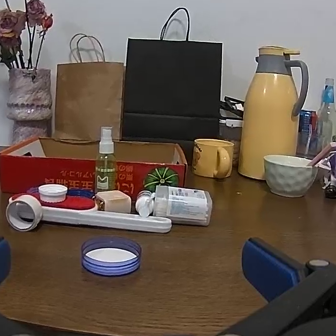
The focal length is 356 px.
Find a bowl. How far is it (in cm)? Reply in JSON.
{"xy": [289, 174], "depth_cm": 63.6}
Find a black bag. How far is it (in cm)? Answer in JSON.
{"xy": [171, 89], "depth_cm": 90.8}
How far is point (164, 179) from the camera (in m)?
0.59
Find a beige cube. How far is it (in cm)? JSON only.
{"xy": [112, 202], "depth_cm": 51.6}
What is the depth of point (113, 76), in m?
0.97
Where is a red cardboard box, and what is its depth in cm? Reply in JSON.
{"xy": [74, 174], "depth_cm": 59.8}
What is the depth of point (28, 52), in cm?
100.6
